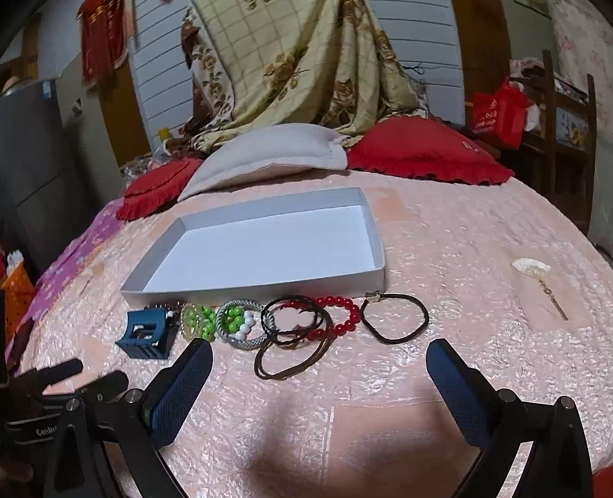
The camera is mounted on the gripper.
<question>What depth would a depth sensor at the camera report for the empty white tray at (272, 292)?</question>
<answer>The depth is 24.1 cm.</answer>
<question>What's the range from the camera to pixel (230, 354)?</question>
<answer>Its depth is about 21.0 cm.</answer>
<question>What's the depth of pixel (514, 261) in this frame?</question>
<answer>The depth is 23.2 cm.</answer>
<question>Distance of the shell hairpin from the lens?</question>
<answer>About 21.8 cm.</answer>
